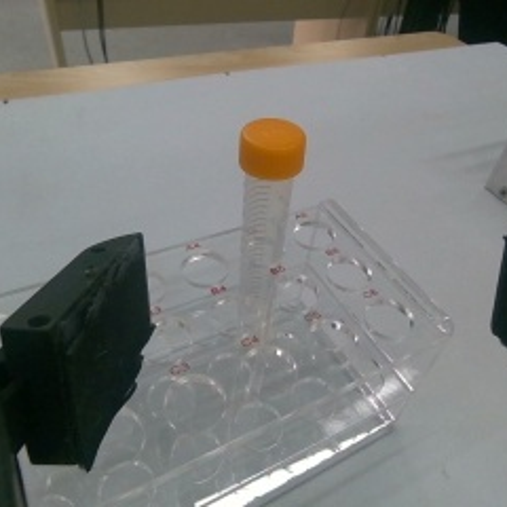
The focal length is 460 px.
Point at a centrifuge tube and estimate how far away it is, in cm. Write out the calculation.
Pixel: (273, 138)
Edges: (272, 119), (272, 326)
Size in pixels = 326 - 119 = 207 px
True size ~ 6.9 cm
Distance from the camera = focal length * true size / size in pixels = 460 * 6.9 / 207 = 15.3 cm
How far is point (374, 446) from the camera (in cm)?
20.0
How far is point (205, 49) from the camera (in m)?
2.207
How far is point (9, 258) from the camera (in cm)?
25.5
